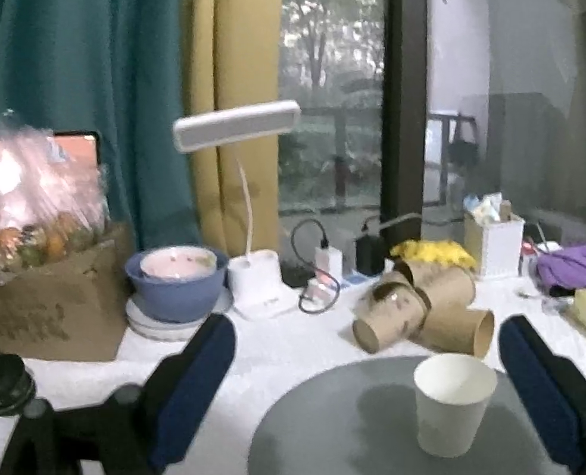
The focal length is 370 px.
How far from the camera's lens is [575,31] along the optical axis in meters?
0.83

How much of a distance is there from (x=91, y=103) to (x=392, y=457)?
692mm

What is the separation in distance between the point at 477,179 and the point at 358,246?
47.3 cm

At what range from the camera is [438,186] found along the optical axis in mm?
876

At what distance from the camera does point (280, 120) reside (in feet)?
1.44

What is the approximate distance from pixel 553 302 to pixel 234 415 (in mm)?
558

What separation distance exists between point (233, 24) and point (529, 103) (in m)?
0.90

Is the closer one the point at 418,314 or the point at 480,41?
the point at 418,314

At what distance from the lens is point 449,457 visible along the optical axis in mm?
281

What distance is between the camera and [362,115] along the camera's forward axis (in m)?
0.82

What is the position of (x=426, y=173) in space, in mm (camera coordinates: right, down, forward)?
(331, -160, 861)

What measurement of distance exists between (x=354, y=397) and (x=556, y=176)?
106.2cm

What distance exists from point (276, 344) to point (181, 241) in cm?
26.4

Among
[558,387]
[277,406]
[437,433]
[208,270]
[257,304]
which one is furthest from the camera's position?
[257,304]

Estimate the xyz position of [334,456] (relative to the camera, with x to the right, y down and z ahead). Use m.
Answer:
(0.030, 0.210, 0.304)

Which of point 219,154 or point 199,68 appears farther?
point 219,154

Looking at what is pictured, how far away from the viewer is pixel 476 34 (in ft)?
2.57

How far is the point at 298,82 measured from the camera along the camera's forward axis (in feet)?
2.54

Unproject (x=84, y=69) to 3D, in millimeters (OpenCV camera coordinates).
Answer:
(-386, -284, 525)

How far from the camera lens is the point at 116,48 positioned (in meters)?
0.53

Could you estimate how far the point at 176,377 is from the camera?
9.1cm

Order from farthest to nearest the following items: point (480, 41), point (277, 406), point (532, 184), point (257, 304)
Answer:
point (532, 184)
point (480, 41)
point (257, 304)
point (277, 406)

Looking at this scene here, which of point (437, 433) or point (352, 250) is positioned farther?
point (352, 250)
